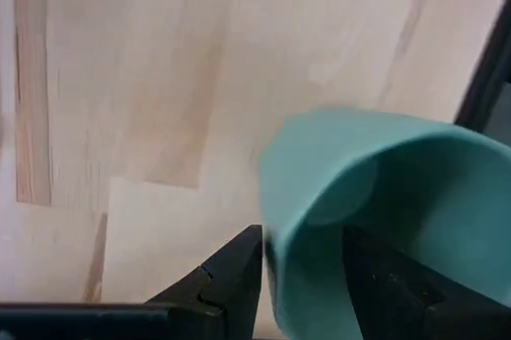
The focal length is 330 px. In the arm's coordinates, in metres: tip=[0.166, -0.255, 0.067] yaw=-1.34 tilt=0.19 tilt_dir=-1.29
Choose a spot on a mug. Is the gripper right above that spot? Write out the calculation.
Mug: pixel (403, 176)
Where the gripper would land: (269, 171)
Offset right in the picture ≈ 0.053 m
Offset up in the picture ≈ 0.010 m
Picture right, in the arm's axes = (cos(yaw), sin(yaw)) = (cos(-1.34), sin(-1.34)) = (0.229, -0.973)
Picture up, in the arm's axes = (-sin(yaw), cos(yaw)) = (0.973, 0.229)
Move = offset right × picture right + offset up × picture up = 0.053 × (0.229, -0.973) + 0.010 × (0.973, 0.229) = (0.022, -0.049) m
Target = tip + move = (0.166, -0.255) + (0.022, -0.049) = (0.188, -0.304) m
Length of the move = √(0.022² + (-0.049)²) = 0.054 m
Lined up (within 0.02 m)? 0.054 ≥ 0.02, so no
